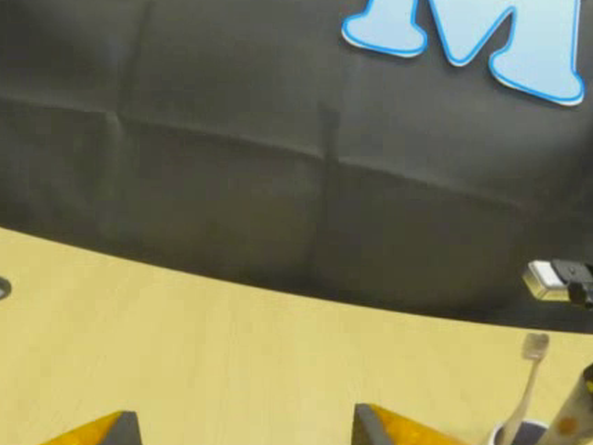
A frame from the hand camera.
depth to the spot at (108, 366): 377mm
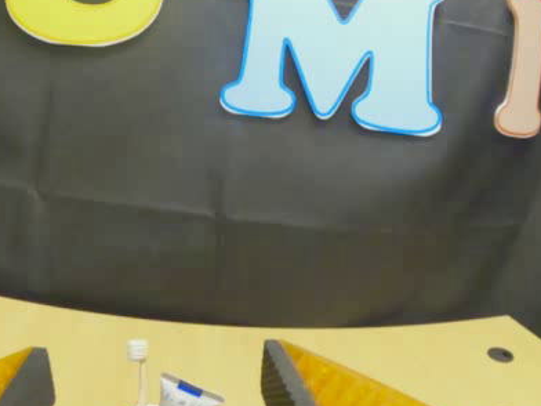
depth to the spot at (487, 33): 791mm
